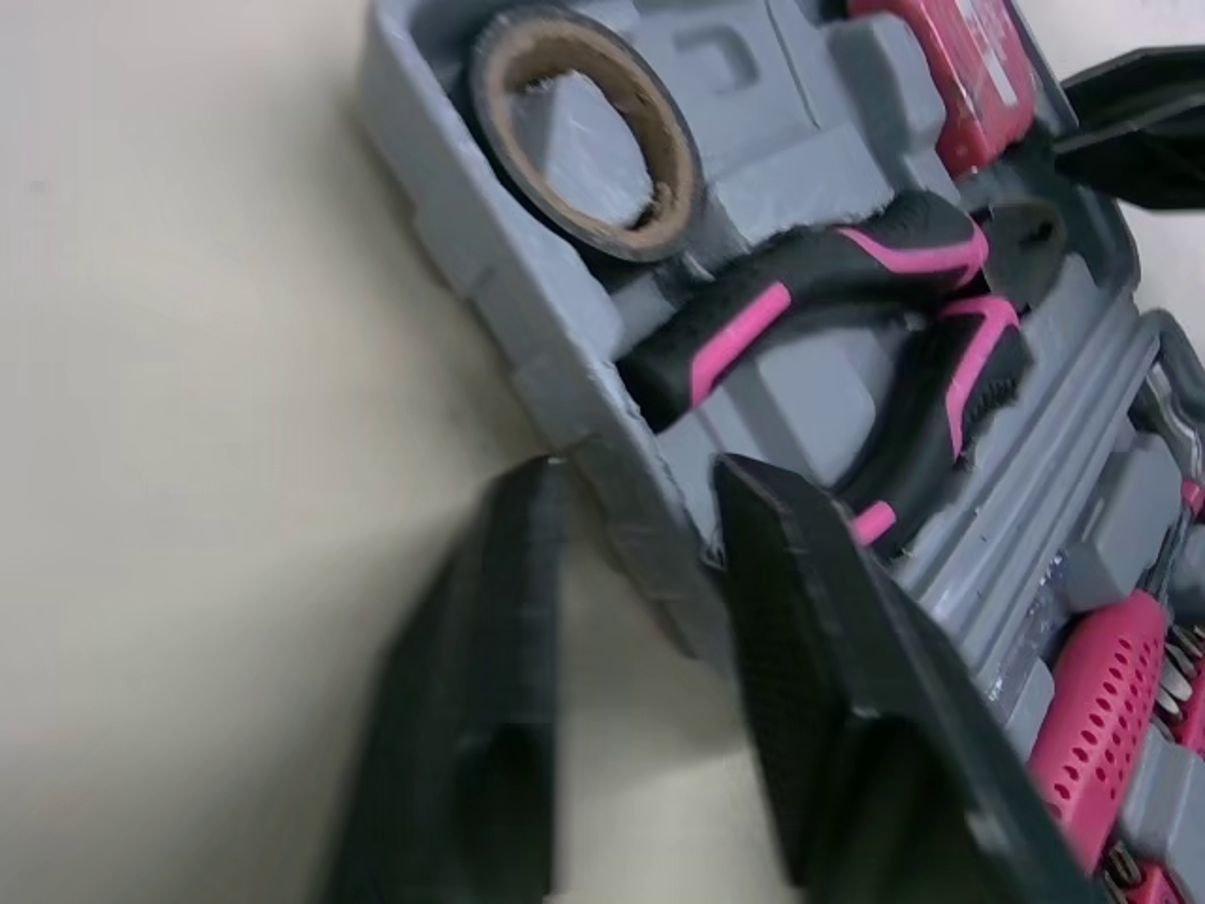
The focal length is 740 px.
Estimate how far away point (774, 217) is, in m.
0.14
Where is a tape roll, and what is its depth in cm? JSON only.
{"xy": [533, 46], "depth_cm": 10.9}
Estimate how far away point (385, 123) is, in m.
0.10
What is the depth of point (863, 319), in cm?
14.9
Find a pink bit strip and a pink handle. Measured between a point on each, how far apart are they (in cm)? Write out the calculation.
Pink bit strip: pixel (998, 311), depth: about 15.8 cm
Pink handle: pixel (1106, 673), depth: about 15.0 cm
Difference across the image: about 7.8 cm
Depth difference = 15.8 - 15.0 = 0.8 cm
Straight-line distance = sqrt(difference across the image^2 + depth difference^2) = sqrt(7.8^2 + 0.8^2) = 7.8 cm
